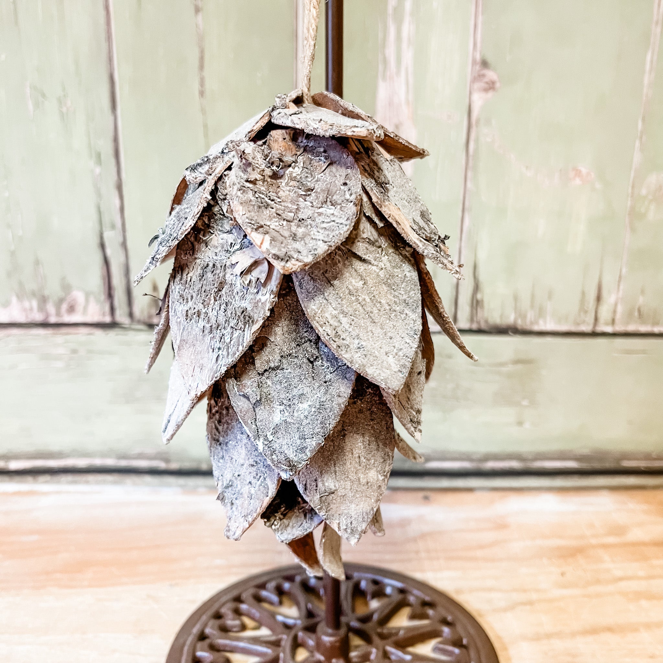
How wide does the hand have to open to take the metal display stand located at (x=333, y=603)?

9.7 centimeters

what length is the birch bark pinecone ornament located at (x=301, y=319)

13.4 centimeters

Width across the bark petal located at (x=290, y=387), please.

3.4 centimeters

